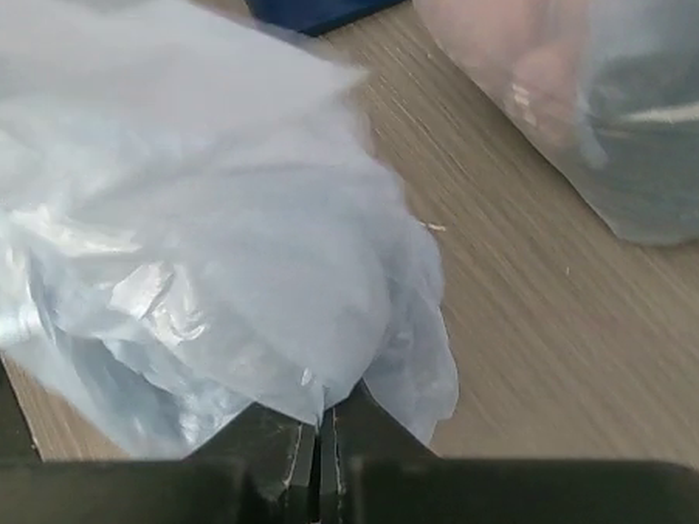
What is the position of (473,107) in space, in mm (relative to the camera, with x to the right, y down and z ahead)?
(110, -137, 551)

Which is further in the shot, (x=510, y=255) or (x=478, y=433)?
(x=510, y=255)

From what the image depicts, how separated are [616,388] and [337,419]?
408mm

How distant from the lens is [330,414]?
98 mm

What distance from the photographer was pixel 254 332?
4.14 inches

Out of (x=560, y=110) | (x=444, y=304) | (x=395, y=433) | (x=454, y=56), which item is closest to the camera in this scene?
(x=395, y=433)

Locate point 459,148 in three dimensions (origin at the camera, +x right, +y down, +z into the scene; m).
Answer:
(0.096, -0.099, 0.537)

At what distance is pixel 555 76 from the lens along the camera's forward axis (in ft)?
1.216

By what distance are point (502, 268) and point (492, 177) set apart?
0.084 m

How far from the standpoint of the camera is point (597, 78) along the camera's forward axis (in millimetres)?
340

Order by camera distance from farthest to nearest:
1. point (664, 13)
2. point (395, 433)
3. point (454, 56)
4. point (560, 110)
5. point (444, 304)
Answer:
point (444, 304)
point (454, 56)
point (560, 110)
point (664, 13)
point (395, 433)

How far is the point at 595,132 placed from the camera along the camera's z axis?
370 mm

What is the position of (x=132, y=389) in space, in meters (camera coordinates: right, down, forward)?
(-0.051, 0.030, 0.139)

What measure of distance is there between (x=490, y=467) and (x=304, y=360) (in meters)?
0.072

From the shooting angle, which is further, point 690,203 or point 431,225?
point 431,225

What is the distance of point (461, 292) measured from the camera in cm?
48.8

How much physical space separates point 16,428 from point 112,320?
0.450 metres

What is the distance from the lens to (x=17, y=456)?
0.479 meters

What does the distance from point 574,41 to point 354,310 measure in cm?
28.7

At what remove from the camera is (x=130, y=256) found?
0.118m

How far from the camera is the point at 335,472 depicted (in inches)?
2.96

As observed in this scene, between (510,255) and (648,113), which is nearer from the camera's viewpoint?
(648,113)

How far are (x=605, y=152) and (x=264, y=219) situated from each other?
1.067ft
